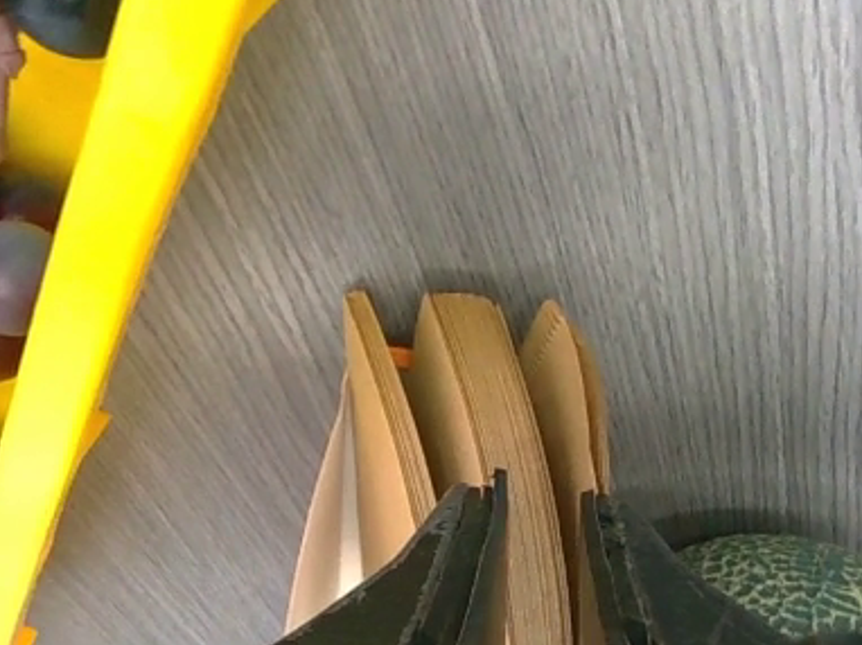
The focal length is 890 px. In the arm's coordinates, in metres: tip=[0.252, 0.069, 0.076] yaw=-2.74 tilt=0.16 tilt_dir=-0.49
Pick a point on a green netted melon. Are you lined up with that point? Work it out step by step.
Green netted melon: pixel (808, 585)
Where the gripper would land: (567, 320)
Gap right in the image ~ 0.057 m
Gap up in the image ~ -0.050 m
Image right, in the arm's axes = (cos(yaw), sin(yaw)) = (cos(-2.74), sin(-2.74)) = (-0.920, -0.391)
Image up, in the arm's axes = (-sin(yaw), cos(yaw)) = (0.391, -0.920)
Move = gap right * image right + gap up * image up = 0.057 * (-0.920, -0.391) + (-0.050) * (0.391, -0.920) = (-0.072, 0.024) m
Target = tip + move = (0.252, 0.069) + (-0.072, 0.024) = (0.180, 0.093) m
Length of the move = sqrt((-0.072)**2 + 0.024**2) = 0.076 m
Lined up (within 0.02 m)? 0.076 >= 0.02, so no
